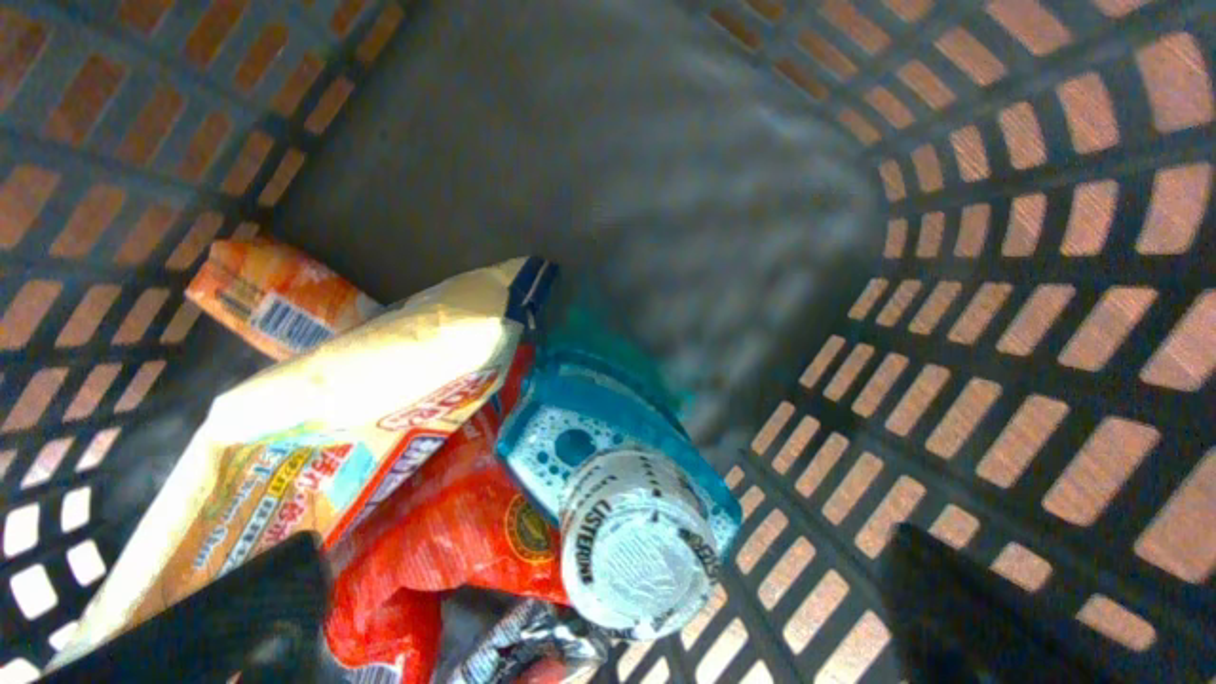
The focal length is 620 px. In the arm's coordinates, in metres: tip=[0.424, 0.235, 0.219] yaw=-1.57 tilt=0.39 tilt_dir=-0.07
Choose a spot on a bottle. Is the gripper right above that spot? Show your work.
Bottle: pixel (610, 468)
Where the gripper would land: (601, 508)
Error right in the image ≈ 0.002 m
Error up in the image ≈ 0.005 m
Image right, in the arm's axes = (cos(yaw), sin(yaw)) = (cos(-1.57), sin(-1.57)) = (0.001, -1.000)
Image up, in the arm's axes = (-sin(yaw), cos(yaw)) = (1.000, 0.001)
Move = error right × image right + error up × image up = 0.002 × (0.001, -1.000) + 0.005 × (1.000, 0.001) = (0.005, -0.002) m
Goal = tip + move = (0.424, 0.235) + (0.005, -0.002) = (0.429, 0.233) m
Length of the move = √(0.005² + (-0.002)²) = 0.005 m
Lined up (within 0.02 m)? 0.005 < 0.02, so yes
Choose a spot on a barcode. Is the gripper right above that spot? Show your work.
Barcode: pixel (285, 322)
Where the gripper would land: (601, 508)
Error right in the image ≈ -0.118 m
Error up in the image ≈ 0.031 m
Image right, in the arm's axes = (cos(yaw), sin(yaw)) = (cos(-1.57), sin(-1.57)) = (0.001, -1.000)
Image up, in the arm's axes = (-sin(yaw), cos(yaw)) = (1.000, 0.001)
Move = error right × image right + error up × image up = -0.118 × (0.001, -1.000) + 0.031 × (1.000, 0.001) = (0.031, 0.118) m
Goal = tip + move = (0.424, 0.235) + (0.031, 0.118) = (0.455, 0.353) m
Length of the move = √(0.031² + 0.118²) = 0.122 m
Lined up (within 0.02 m)? 0.122 ≥ 0.02, so no
